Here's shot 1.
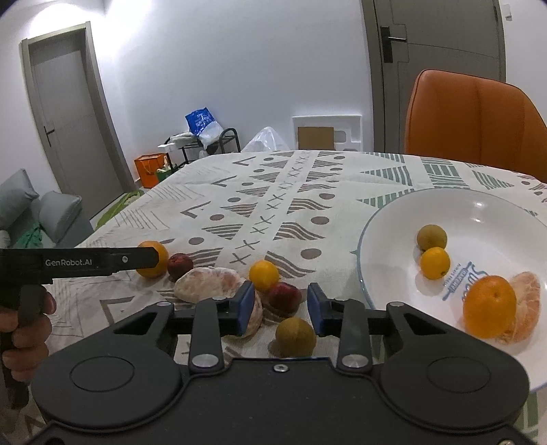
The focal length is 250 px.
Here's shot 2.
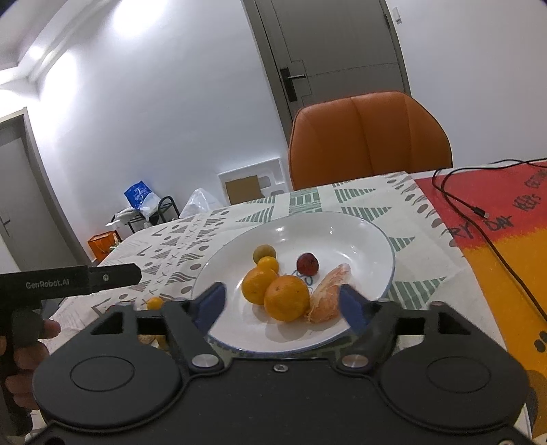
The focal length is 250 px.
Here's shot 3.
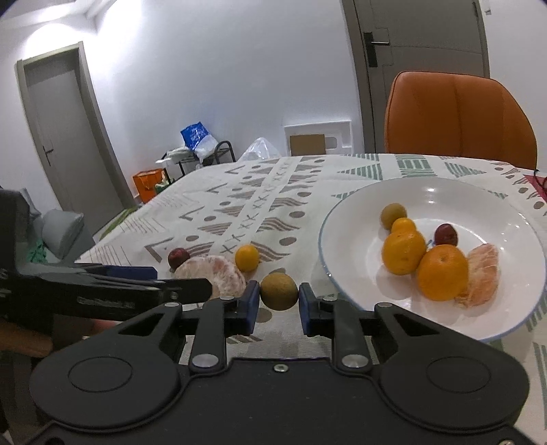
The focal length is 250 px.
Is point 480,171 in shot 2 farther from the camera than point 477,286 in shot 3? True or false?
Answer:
true
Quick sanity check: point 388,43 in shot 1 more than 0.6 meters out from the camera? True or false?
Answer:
true
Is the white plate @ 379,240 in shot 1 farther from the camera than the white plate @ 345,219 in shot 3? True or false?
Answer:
false
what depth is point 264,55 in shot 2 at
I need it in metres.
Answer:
about 1.367 meters
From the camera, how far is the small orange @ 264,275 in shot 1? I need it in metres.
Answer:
about 0.195 meters
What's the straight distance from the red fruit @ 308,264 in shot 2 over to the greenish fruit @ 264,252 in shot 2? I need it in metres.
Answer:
about 0.063 meters
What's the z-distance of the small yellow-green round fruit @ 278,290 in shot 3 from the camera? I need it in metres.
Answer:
about 0.127 meters
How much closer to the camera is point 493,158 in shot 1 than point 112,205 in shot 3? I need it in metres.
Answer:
1.893 meters
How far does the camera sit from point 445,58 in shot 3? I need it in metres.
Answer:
about 1.029 meters
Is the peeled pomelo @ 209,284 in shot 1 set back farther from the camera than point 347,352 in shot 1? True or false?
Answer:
true
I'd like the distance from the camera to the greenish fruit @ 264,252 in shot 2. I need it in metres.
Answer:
about 0.307 meters
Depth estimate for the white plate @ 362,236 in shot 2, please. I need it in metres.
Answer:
about 0.267 meters
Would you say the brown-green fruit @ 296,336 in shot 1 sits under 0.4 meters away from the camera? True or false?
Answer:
true
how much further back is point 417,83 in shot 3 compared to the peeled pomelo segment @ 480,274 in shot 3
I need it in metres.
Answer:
about 0.373 meters
